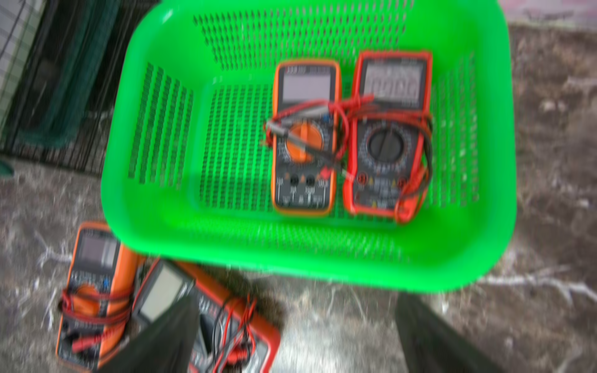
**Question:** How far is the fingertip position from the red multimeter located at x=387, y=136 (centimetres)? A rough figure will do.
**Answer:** 18 cm.

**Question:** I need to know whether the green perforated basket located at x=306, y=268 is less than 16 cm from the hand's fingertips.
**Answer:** Yes.

